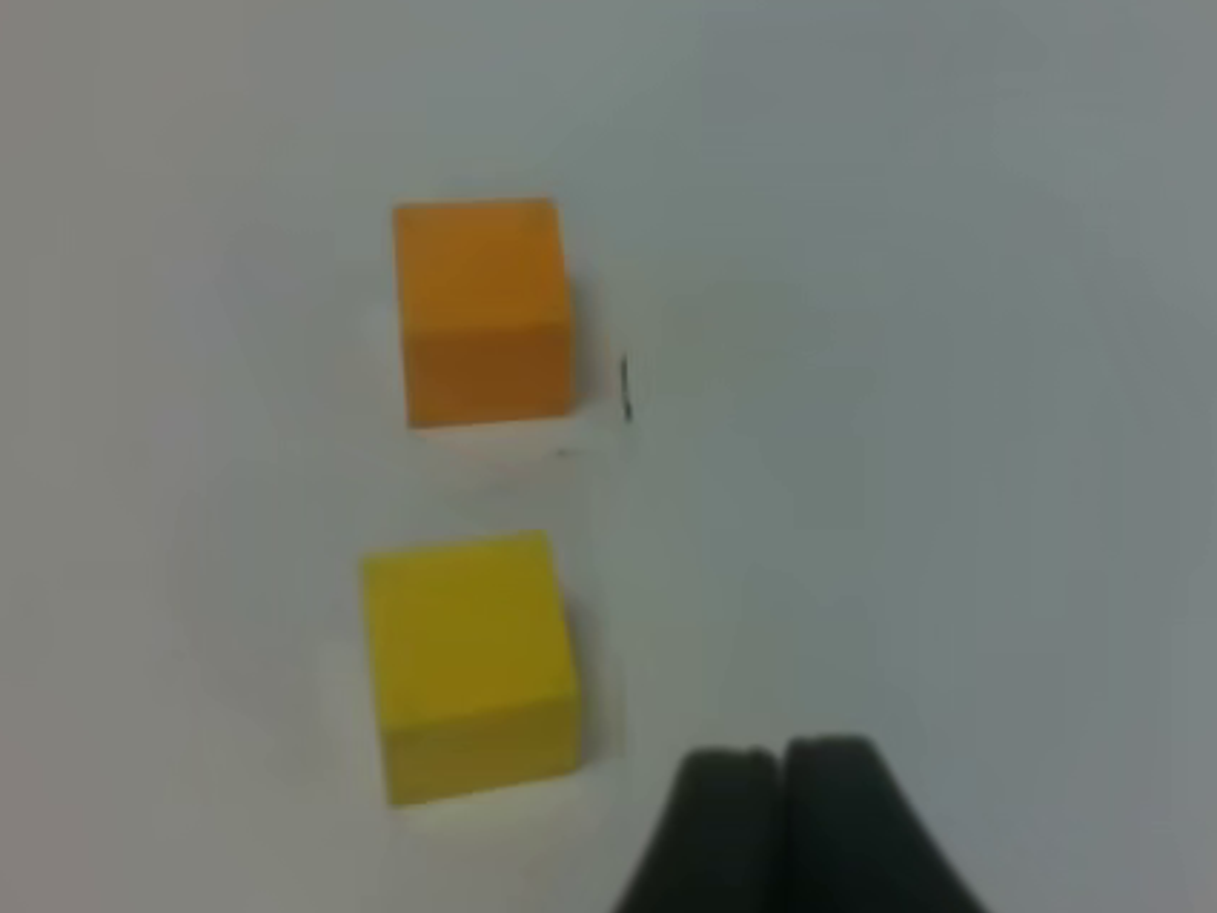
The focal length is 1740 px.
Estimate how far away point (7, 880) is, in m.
0.36
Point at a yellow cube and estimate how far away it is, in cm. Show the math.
Location: (468, 665)
Edge pixels: (456, 545), (490, 789)
Size in the image = √((490 - 456)² + (789 - 545)²) = 246 px
Physical size ≈ 5.4 cm
Depth = focal length × physical size / size in the image = 1740 × 5.4 / 246 = 38.2 cm
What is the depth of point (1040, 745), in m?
0.41
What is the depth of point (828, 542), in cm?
43.8
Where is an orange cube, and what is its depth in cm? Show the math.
Location: (479, 307)
Edge pixels: (478, 202), (494, 422)
Size in the image = √((494 - 478)² + (422 - 202)²) = 221 px
Physical size ≈ 5.6 cm
Depth = focal length × physical size / size in the image = 1740 × 5.6 / 221 = 44.1 cm
